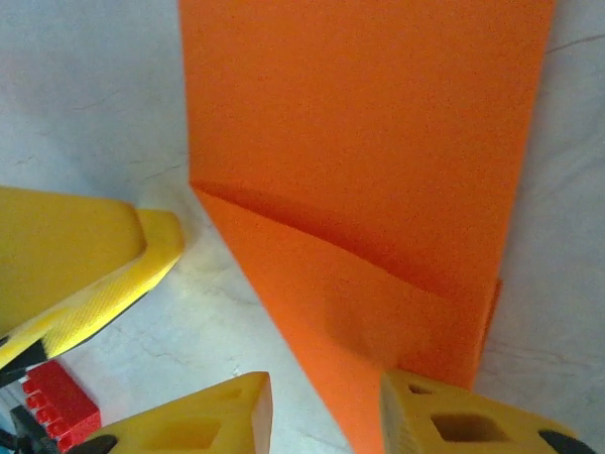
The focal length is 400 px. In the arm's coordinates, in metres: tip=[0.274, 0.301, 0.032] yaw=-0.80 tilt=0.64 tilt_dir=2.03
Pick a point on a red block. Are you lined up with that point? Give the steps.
Red block: pixel (58, 404)
Going straight down, the gripper lands at: (364, 356)
Gap right in the picture: about -0.229 m
Gap up in the picture: about -0.114 m
Picture right, in the arm's axes = (cos(yaw), sin(yaw)) = (cos(-0.80), sin(-0.80)) = (0.697, -0.717)
Picture up, in the arm's axes = (-sin(yaw), cos(yaw)) = (0.717, 0.697)
Move = gap right * picture right + gap up * picture up = -0.229 * (0.697, -0.717) + (-0.114) * (0.717, 0.697) = (-0.241, 0.085) m
New position = tip + move = (0.274, 0.301) + (-0.241, 0.085) = (0.033, 0.386) m
Distance to move = sqrt((-0.241)^2 + 0.085^2) = 0.256 m
Lined up (within 0.02 m)? 0.256 >= 0.02, so no
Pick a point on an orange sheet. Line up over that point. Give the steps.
Orange sheet: pixel (357, 128)
Going straight down, the gripper lands at: (364, 356)
Gap right in the picture: about -0.002 m
Gap up in the picture: about 0.059 m
Picture right, in the arm's axes = (cos(yaw), sin(yaw)) = (cos(-0.80), sin(-0.80)) = (0.697, -0.717)
Picture up, in the arm's axes = (-sin(yaw), cos(yaw)) = (0.717, 0.697)
Move = gap right * picture right + gap up * picture up = -0.002 * (0.697, -0.717) + 0.059 * (0.717, 0.697) = (0.041, 0.043) m
New position = tip + move = (0.274, 0.301) + (0.041, 0.043) = (0.315, 0.344) m
Distance to move = sqrt(0.041^2 + 0.043^2) = 0.059 m
Already lined up (within 0.02 m)? 0.059 >= 0.02, so no
